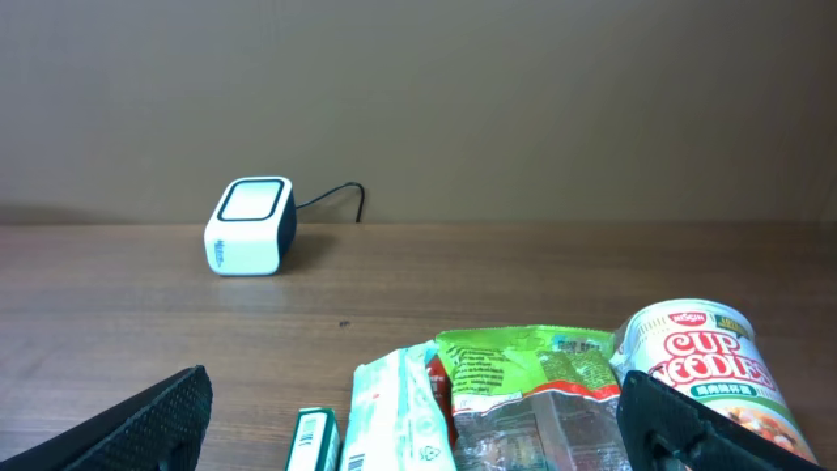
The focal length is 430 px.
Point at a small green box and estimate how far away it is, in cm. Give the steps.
Location: (315, 442)
Opposite edges: (293, 438), (339, 438)
Apparent size = 339 - 293 = 46 px
Actual size: about 2.8 cm
Depth = focal length * actual size / apparent size = 430 * 2.8 / 46 = 26.2 cm
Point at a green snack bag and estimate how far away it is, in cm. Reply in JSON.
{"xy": [549, 394], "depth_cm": 27.5}
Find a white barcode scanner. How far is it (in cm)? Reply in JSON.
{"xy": [250, 226], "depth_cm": 49.3}
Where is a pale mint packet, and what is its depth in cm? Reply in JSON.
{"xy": [399, 419], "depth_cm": 26.2}
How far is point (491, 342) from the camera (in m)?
0.325
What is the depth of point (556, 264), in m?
0.505
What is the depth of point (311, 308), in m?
0.446
